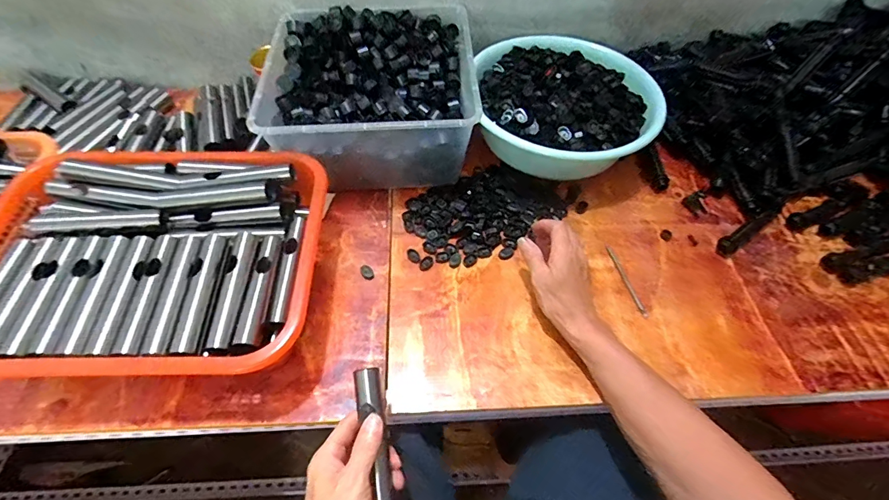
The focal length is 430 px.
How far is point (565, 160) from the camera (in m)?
0.637
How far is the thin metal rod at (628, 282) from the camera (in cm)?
58.1
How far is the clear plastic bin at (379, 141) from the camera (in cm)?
67.5
